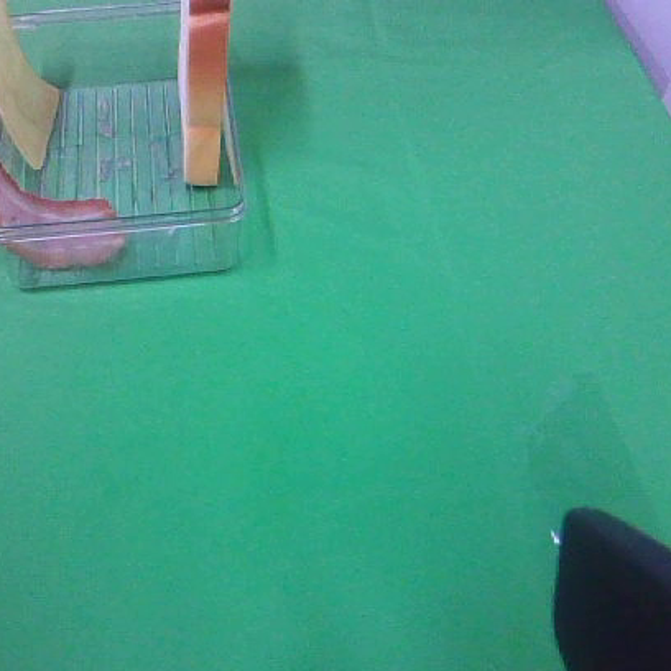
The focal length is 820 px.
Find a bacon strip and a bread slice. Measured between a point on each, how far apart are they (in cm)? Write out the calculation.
Bacon strip: pixel (4, 204), depth ≈ 41.8 cm
Bread slice: pixel (194, 74), depth ≈ 42.1 cm
Offset in the image plane ≈ 11.7 cm
Depth offset = 42.1 - 41.8 = 0.3 cm
Distance = sqrt(offset in the image plane^2 + depth offset^2) = sqrt(11.7^2 + 0.3^2) = 11.7 cm
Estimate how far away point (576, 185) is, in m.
0.47
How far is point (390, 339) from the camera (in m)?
0.41
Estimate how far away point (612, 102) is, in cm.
51.5
